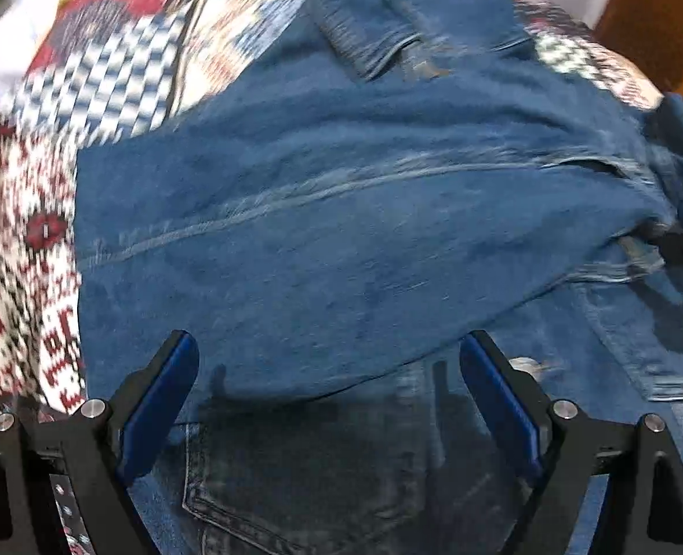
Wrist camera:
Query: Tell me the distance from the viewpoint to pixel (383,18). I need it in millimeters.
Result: 204 mm
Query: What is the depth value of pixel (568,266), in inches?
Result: 7.1 in
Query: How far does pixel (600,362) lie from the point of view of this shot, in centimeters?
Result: 14.3 cm
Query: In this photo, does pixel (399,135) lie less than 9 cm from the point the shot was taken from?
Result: no
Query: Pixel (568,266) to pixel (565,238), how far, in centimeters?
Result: 2.0 cm
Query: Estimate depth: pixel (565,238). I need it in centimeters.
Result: 18.8 cm
